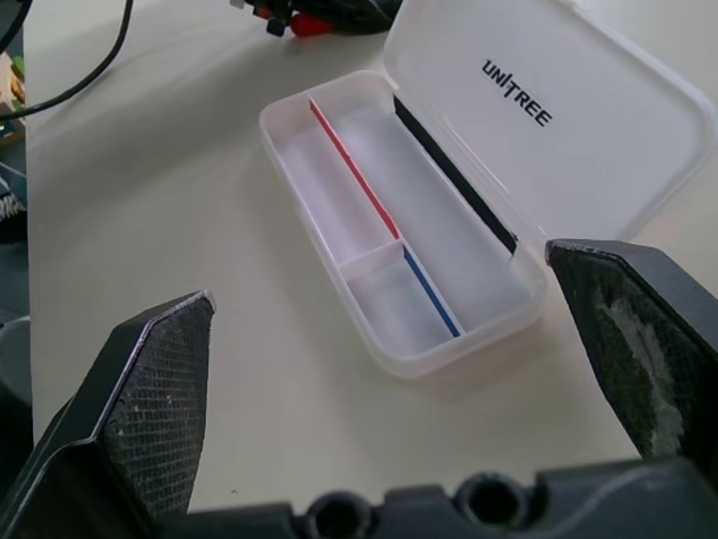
For the point at (x=370, y=289) versus the point at (x=445, y=164), the deeper object is the point at (x=445, y=164).
The camera is separated from the point at (x=67, y=262) by 30 cm.
Of the point at (x=384, y=408) and the point at (x=387, y=81), the one nearer the lens is the point at (x=384, y=408).
The z-distance from the camera to the point at (x=312, y=441) is 22 cm.
Along the camera's viewing axis, the point at (x=411, y=396) is 23 cm out.
As the crow flies, the point at (x=387, y=81) to the point at (x=445, y=164) is 9 cm.
